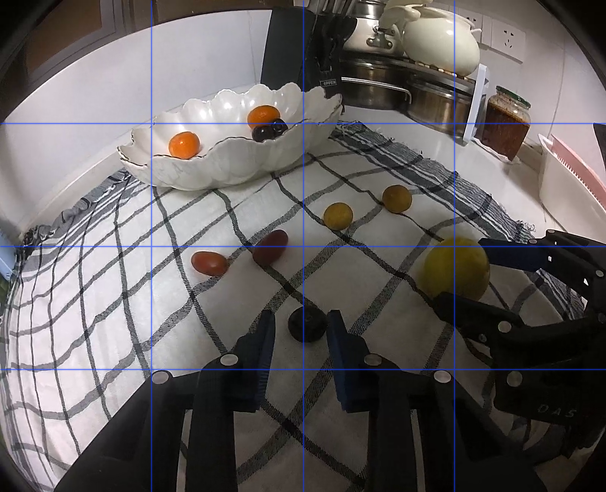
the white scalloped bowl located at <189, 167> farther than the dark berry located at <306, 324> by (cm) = 3.9
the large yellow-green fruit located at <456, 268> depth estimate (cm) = 11.5
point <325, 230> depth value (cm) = 18.5
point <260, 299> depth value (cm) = 14.9
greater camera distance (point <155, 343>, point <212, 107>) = point <212, 107>
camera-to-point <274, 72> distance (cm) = 32.3
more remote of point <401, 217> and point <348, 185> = point <348, 185>
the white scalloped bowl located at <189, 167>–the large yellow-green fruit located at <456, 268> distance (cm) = 20.5
